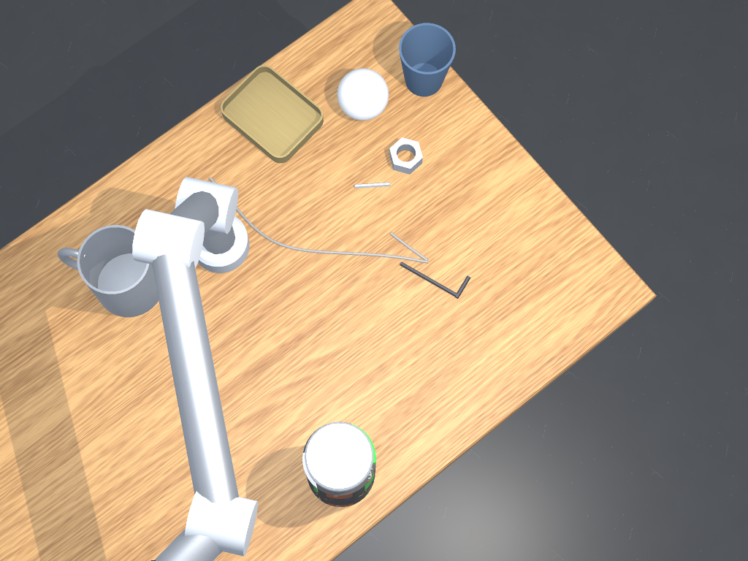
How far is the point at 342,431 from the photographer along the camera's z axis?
1328 millimetres

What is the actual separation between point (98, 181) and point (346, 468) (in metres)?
0.525

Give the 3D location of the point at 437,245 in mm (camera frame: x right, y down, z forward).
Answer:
(81, -45, 1542)

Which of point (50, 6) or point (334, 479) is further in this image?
point (50, 6)

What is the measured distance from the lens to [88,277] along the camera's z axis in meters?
1.459

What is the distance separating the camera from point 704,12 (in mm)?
2426

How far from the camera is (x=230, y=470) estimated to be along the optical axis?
1197 millimetres

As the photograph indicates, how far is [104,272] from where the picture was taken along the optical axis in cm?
152.3

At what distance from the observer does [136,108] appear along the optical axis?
2.354 m

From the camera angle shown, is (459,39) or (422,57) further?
(459,39)

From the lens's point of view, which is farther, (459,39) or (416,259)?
(459,39)

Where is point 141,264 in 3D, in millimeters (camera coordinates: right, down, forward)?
(-292, -20, 1527)

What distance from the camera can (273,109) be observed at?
5.215 feet

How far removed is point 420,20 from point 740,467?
3.440 ft

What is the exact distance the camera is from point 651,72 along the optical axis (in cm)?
238.7

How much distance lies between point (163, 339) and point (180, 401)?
309 millimetres

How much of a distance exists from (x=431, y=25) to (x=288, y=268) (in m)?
0.356

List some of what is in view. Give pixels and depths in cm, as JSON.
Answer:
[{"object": "nut", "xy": [409, 147], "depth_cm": 156.6}]
